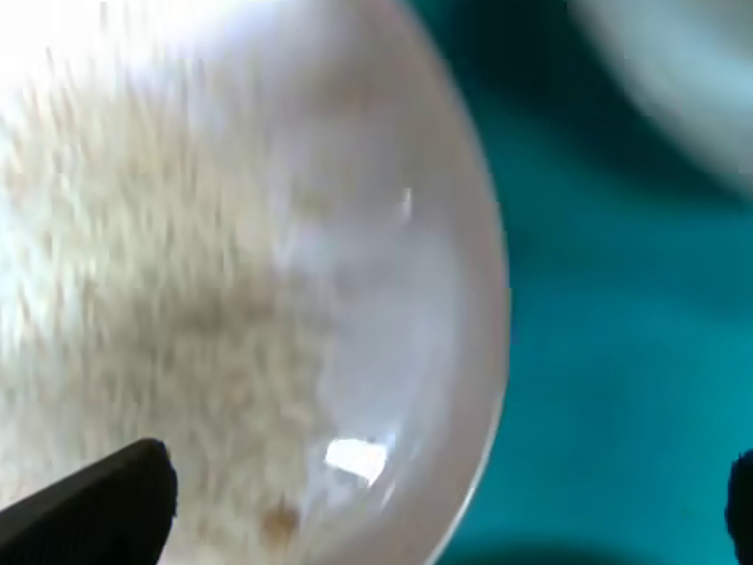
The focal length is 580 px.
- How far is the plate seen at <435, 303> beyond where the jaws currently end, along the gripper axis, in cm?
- 4 cm in the pointing direction.
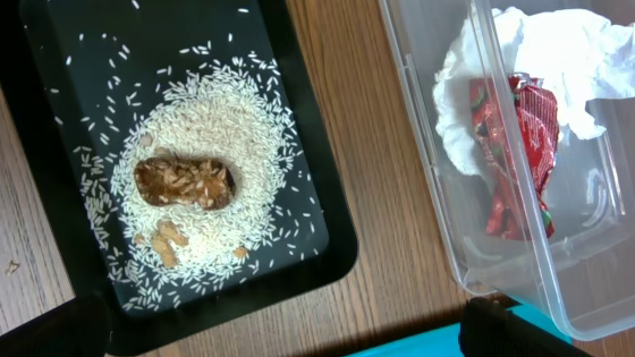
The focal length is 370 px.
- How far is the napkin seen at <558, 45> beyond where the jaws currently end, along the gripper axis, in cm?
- 24 cm in the pointing direction.
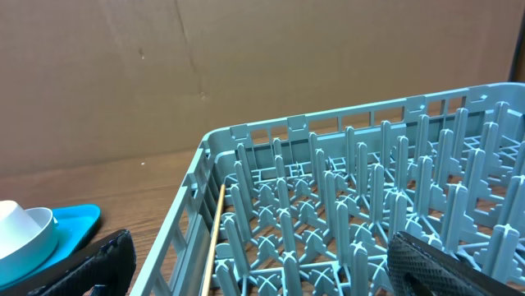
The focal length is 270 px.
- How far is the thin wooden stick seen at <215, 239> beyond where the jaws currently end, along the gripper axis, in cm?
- 17 cm in the pointing direction.
